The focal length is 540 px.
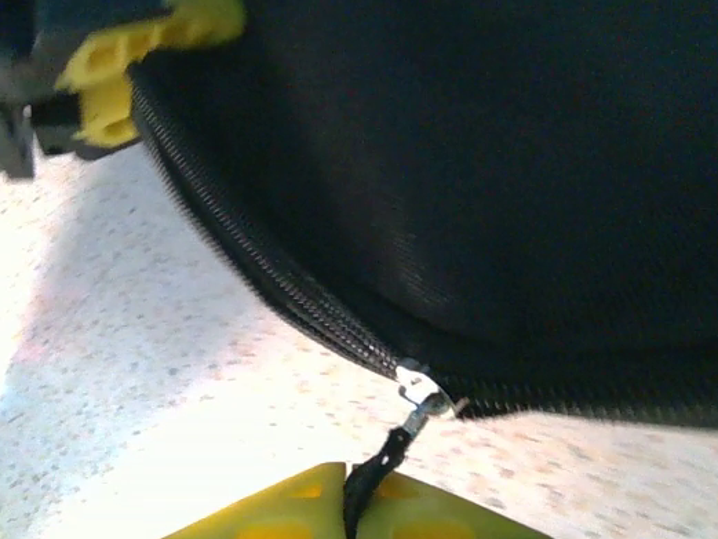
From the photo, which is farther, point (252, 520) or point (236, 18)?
point (236, 18)

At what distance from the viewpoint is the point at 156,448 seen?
27.0 cm

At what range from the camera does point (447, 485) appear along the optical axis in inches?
8.09

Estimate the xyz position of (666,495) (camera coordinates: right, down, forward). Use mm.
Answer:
(101, 74, 175)

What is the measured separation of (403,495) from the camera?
76 mm

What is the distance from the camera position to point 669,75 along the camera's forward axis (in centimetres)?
16.4

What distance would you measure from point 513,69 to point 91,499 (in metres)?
0.295

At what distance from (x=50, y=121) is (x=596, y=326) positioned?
176 mm

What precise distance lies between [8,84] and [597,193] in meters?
0.168

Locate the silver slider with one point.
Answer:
(425,394)

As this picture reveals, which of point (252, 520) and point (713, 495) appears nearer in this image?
point (252, 520)

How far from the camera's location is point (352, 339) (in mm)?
119

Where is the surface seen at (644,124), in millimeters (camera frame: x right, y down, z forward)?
(85, -43, 164)

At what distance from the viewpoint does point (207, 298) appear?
27.1 centimetres

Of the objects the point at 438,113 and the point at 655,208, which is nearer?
the point at 655,208

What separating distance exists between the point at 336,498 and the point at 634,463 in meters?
0.146

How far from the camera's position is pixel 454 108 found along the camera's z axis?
180 millimetres

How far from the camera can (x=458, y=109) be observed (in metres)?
0.180
